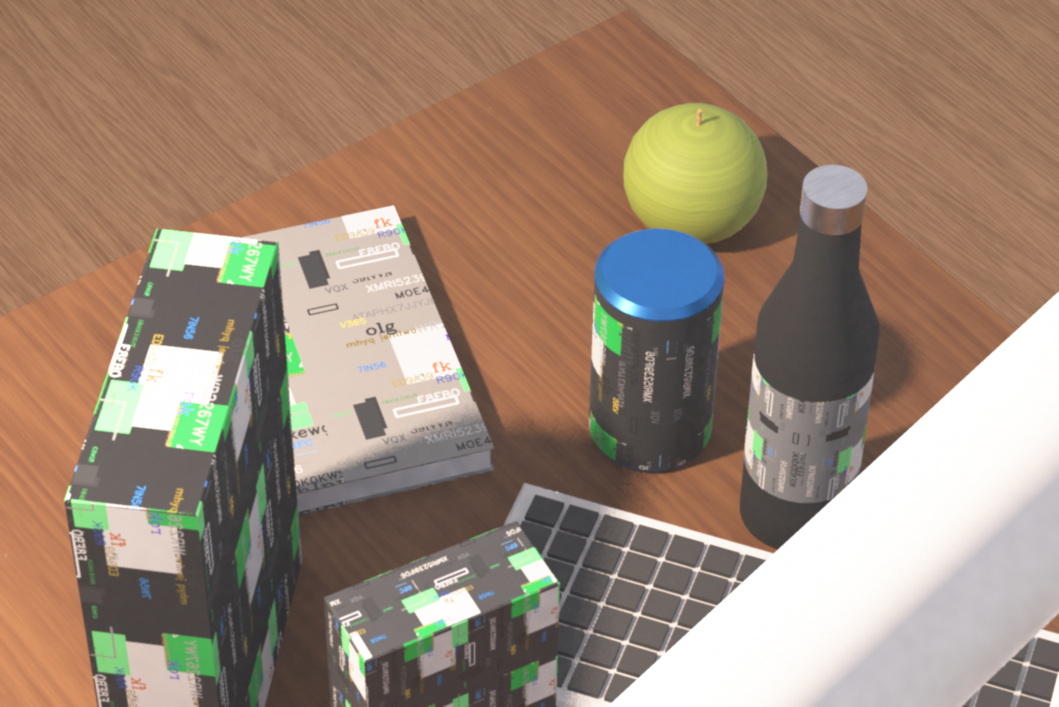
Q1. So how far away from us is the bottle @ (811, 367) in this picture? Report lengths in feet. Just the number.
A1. 4.6

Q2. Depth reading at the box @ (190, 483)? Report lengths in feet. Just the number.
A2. 4.0

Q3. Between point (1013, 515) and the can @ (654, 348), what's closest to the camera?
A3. point (1013, 515)

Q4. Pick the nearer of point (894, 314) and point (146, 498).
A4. point (146, 498)

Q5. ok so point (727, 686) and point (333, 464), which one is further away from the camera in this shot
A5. point (333, 464)

